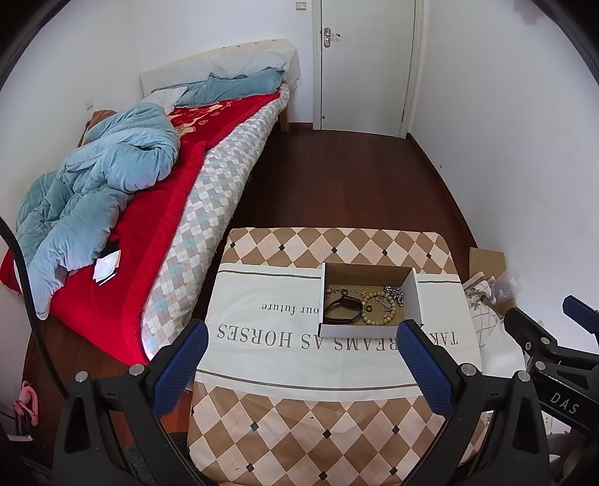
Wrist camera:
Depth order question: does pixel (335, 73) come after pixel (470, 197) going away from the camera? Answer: Yes
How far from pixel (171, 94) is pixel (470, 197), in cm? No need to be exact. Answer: 245 cm
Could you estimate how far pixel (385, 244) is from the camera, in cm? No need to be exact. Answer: 53 cm
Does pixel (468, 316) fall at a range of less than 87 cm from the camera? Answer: Yes
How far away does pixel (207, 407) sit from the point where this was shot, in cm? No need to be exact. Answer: 31 cm
